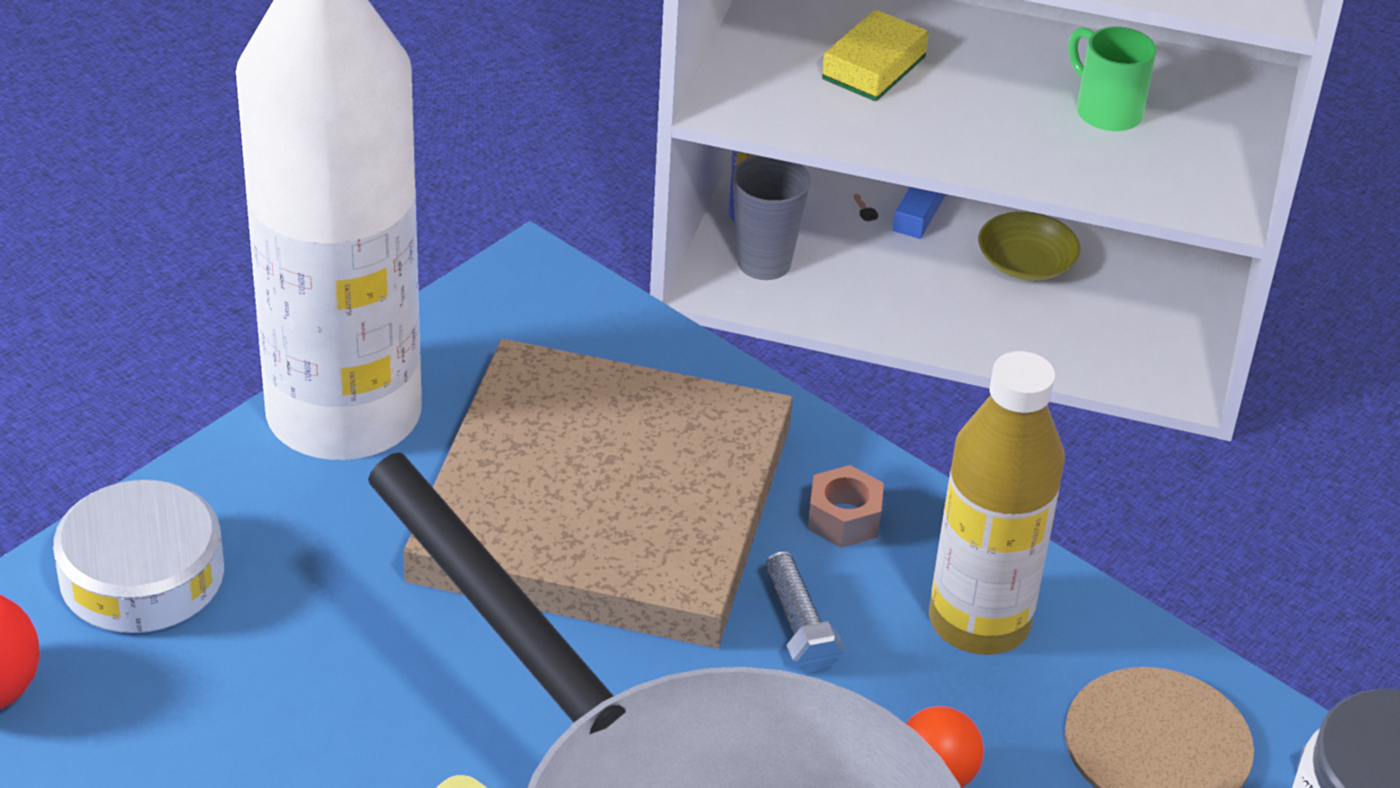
Quick sanity check: the coaster at x=1157, y=732 more than 190 centimeters out from the camera? Answer yes or no.
No
Is the box at x=612, y=488 nearer the camera than the spot at x=162, y=227, or is it the reverse? Reply in plain English.
Closer: the box at x=612, y=488
i need the depth for the bottle at x=999, y=512
Roughly is fine. Reply in plain English.
Around 130 centimeters.
distance camera the bolt at x=803, y=617
Roughly is fine. Reply in plain English.
About 136 centimeters.
How far does the spot at x=586, y=415 lie from the point of view of this shot? Roughly is fine. Reply in plain English.
145 centimeters or so.
please estimate depth for the spot at x=1007, y=442
Roughly is fine. Reply in plain English.
About 128 centimeters from the camera.
dist the coaster at x=1157, y=732 to the bottle at x=999, y=512? Roughly is fine. Reply in plain English.
That's roughly 14 centimeters.
